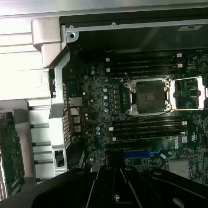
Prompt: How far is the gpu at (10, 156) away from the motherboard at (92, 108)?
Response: 175 mm.

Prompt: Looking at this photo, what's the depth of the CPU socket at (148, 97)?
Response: 350 mm.

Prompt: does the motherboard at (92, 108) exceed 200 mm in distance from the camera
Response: Yes.

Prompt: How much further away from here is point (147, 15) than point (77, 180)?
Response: 108 mm.

